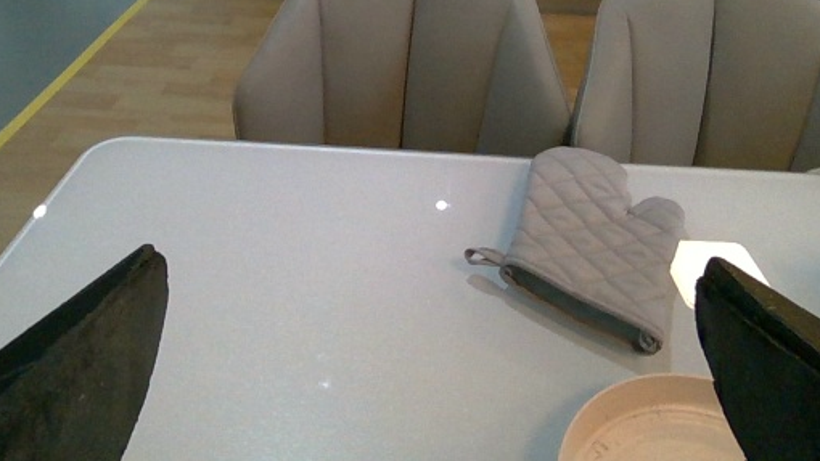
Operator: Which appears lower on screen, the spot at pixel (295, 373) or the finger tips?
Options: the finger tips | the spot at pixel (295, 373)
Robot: the spot at pixel (295, 373)
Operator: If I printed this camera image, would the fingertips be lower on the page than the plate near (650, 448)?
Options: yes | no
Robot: no
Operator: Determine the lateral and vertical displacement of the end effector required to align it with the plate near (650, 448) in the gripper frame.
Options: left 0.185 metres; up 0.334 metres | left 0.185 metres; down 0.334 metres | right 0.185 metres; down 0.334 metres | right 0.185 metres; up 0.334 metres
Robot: right 0.185 metres; down 0.334 metres
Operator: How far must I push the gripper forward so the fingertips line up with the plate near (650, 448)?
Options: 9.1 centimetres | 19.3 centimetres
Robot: 19.3 centimetres
